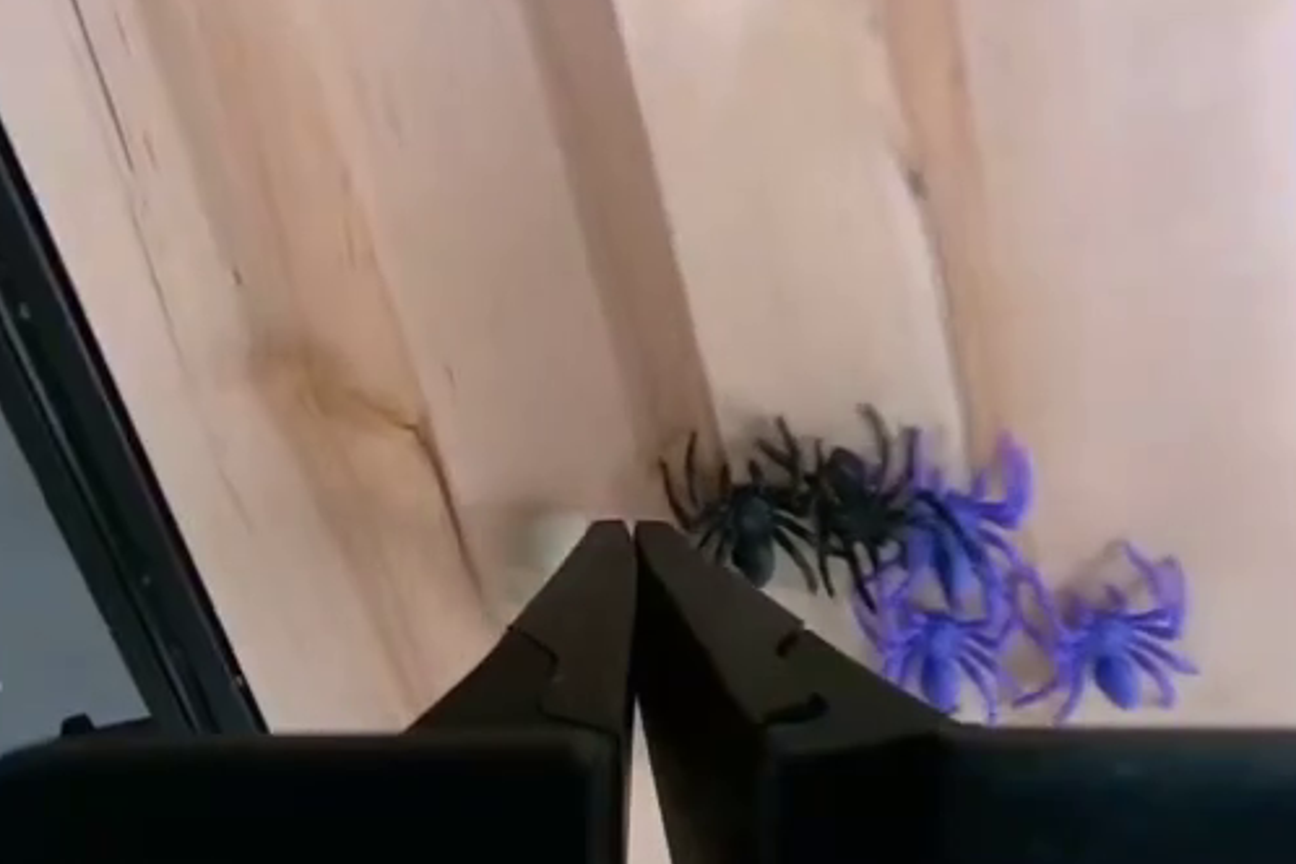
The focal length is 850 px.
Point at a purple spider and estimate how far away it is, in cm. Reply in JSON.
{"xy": [1102, 641], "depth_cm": 13.2}
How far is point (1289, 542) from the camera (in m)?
0.125
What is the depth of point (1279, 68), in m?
0.108
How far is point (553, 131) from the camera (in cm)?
12.1
